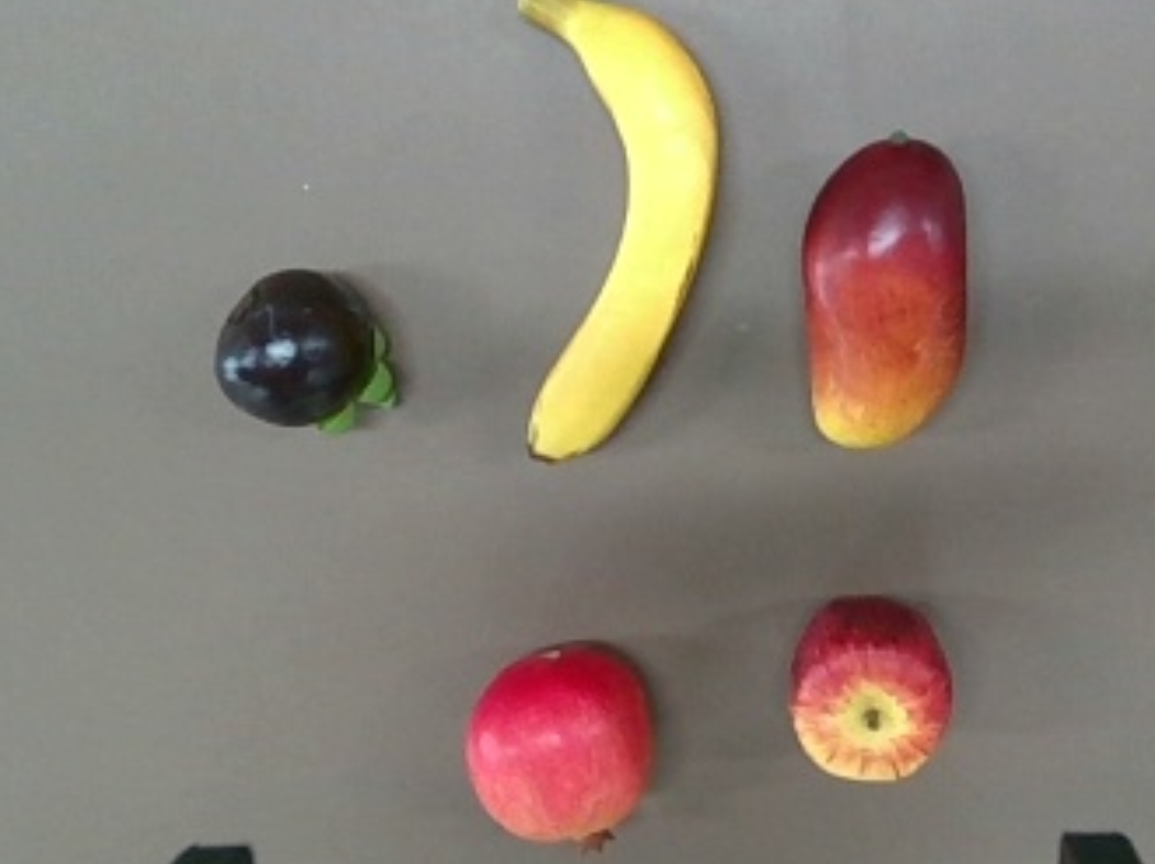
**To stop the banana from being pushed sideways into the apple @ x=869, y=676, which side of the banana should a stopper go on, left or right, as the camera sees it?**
right

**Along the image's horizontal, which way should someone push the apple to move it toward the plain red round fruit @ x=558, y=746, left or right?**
left

